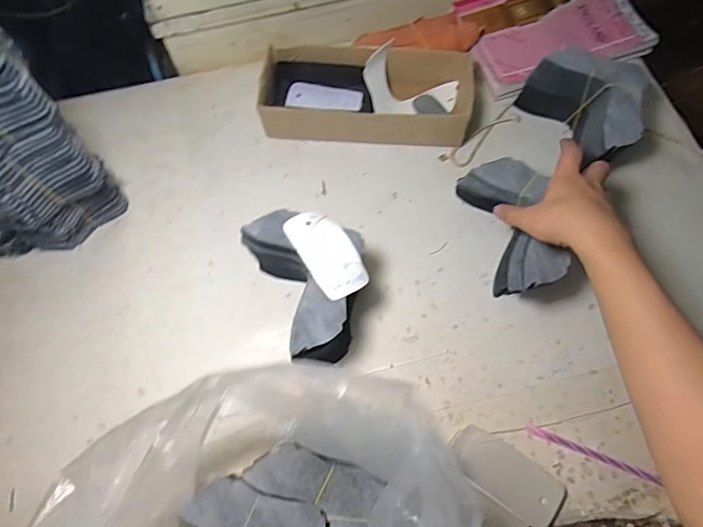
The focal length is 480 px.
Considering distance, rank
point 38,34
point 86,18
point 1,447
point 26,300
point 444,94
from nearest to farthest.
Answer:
point 1,447
point 26,300
point 444,94
point 38,34
point 86,18

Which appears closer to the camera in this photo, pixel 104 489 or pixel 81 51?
pixel 104 489

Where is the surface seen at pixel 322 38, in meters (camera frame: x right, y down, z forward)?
(-0.043, -0.340, 0.732)

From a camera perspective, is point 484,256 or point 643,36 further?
point 643,36

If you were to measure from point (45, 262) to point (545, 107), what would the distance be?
0.700 meters

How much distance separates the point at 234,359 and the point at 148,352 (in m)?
0.103

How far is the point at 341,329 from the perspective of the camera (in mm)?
477

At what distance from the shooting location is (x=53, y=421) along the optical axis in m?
0.544

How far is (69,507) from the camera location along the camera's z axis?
0.322 meters

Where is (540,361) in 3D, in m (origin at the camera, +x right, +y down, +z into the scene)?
(0.218, 0.113, 0.559)

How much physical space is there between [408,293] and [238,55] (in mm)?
436

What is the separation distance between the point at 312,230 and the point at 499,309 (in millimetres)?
249

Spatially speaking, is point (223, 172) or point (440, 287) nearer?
point (440, 287)

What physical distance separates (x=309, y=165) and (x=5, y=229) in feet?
1.201

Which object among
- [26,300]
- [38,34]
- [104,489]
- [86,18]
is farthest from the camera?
[86,18]

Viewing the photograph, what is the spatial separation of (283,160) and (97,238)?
0.859 ft

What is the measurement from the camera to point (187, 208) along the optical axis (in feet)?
2.101

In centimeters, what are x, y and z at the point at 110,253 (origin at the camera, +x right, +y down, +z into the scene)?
(-30.6, -1.2, 61.7)

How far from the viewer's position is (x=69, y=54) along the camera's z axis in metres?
1.568

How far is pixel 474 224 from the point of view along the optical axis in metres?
0.630

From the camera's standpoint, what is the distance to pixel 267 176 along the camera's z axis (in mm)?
660

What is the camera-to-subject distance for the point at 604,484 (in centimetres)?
50.7

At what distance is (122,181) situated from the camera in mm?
658
